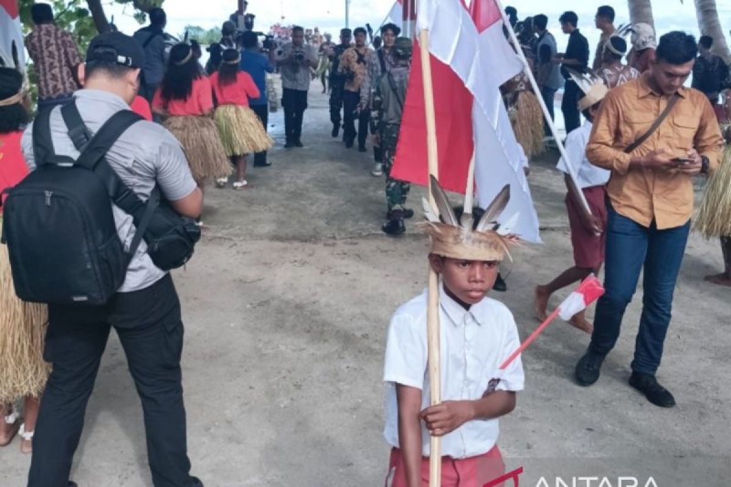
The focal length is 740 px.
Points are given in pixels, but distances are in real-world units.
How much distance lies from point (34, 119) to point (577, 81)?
3.09m

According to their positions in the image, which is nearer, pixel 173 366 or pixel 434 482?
pixel 434 482

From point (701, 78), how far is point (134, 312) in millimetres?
7713

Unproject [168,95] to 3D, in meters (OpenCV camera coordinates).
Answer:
(-1.88, -1.42, 7.10)

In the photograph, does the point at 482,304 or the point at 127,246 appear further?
the point at 127,246

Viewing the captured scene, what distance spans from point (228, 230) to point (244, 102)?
2.05 meters

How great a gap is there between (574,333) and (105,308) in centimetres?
309

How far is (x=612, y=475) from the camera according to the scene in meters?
3.24

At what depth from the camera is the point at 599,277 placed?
5559 millimetres

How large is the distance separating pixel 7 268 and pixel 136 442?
3.22ft

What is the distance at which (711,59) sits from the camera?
28.5 feet

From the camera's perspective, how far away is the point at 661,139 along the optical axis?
3.60 metres

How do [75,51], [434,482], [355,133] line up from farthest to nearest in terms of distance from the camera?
1. [355,133]
2. [75,51]
3. [434,482]

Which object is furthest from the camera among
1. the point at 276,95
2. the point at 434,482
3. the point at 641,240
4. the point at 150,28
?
the point at 276,95

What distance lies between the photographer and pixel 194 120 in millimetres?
7160

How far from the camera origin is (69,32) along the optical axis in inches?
238

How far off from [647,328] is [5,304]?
309 cm

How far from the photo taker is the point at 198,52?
834 centimetres

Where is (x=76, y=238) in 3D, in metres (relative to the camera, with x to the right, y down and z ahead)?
(-0.93, -0.02, 2.39)

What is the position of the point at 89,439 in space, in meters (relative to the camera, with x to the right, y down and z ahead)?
(-1.28, 0.91, 3.45)

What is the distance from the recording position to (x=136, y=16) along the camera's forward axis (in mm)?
8117

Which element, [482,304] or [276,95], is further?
[276,95]

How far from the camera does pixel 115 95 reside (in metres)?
2.61
